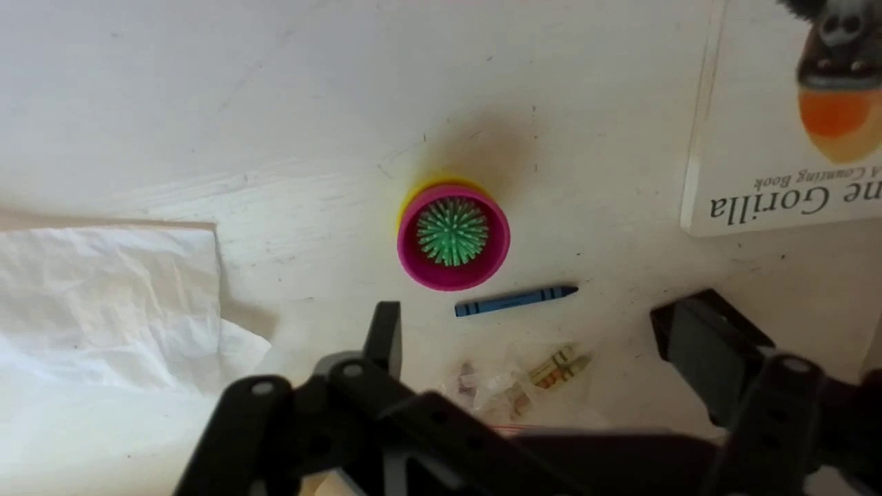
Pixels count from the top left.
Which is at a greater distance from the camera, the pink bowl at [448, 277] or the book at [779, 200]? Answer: book
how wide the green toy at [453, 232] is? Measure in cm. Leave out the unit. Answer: 3.8
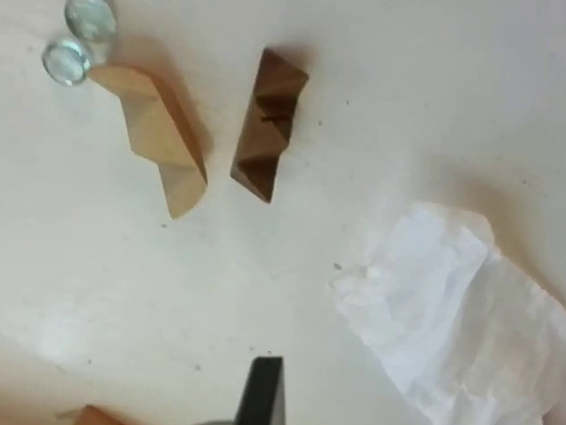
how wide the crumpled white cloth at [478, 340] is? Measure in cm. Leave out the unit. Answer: 9.9
